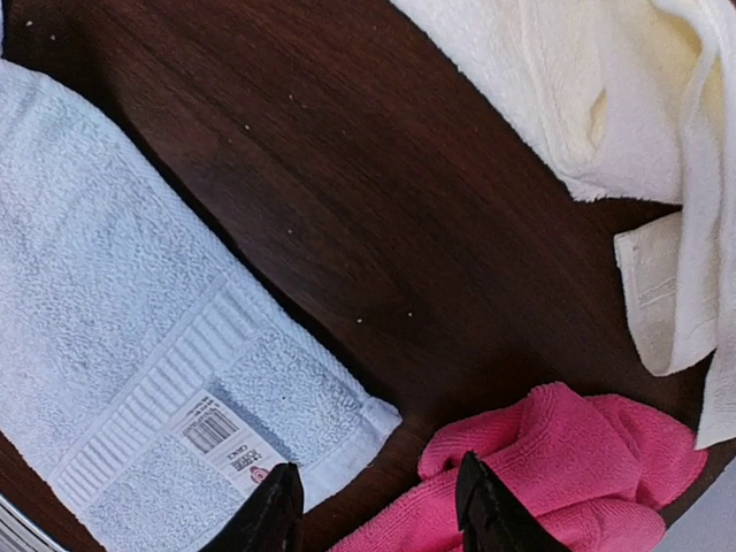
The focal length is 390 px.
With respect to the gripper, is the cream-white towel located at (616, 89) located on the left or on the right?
right
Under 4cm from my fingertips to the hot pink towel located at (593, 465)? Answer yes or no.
no
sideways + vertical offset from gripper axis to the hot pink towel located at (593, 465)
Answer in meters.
right by 0.079m and down by 0.024m
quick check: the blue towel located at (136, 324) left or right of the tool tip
left
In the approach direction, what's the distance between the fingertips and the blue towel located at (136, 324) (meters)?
0.044m
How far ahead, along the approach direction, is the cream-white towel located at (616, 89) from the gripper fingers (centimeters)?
3.1cm
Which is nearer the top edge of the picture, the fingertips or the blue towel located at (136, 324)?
the blue towel located at (136, 324)
